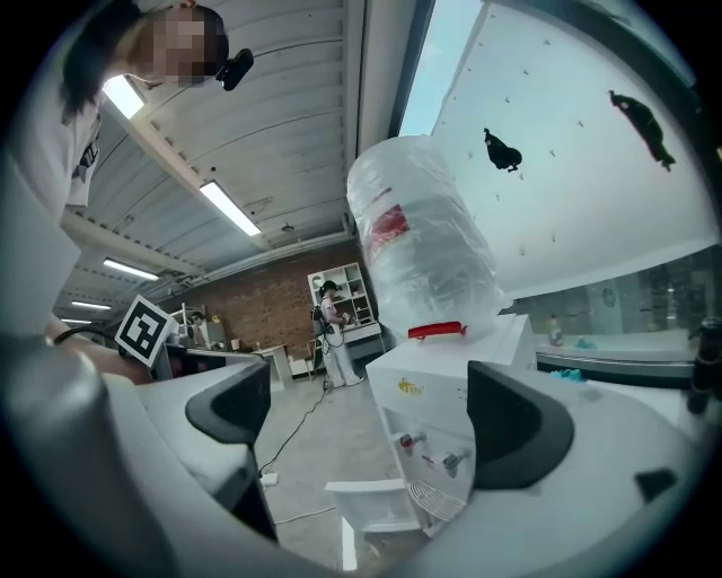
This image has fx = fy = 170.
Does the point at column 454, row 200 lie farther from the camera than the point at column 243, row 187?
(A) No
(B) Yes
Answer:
(A) No
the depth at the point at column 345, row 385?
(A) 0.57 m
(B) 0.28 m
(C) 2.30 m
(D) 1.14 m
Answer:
(C) 2.30 m
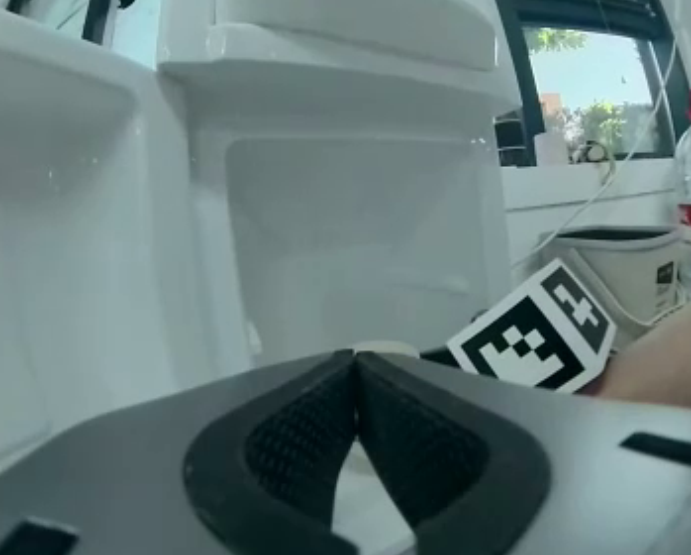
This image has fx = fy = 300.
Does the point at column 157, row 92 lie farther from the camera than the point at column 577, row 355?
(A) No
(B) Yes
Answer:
(A) No
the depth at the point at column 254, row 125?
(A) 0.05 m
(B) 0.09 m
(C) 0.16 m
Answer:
(C) 0.16 m
